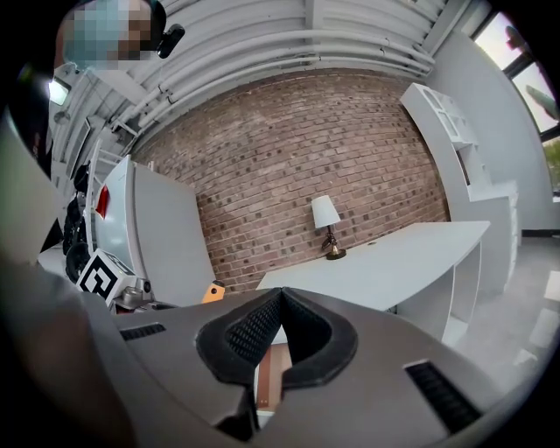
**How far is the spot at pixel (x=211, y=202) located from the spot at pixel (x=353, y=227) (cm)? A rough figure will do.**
Roughly 110 cm in a straight line.

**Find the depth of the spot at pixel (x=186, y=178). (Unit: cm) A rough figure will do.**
Close to 100 cm.

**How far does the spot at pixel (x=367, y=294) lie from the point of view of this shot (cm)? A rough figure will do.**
35 cm from the camera.

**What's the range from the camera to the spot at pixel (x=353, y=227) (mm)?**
Maybe 870 mm.

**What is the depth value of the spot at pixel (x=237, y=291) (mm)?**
The depth is 930 mm.

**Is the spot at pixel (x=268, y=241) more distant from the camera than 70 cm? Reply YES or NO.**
YES.

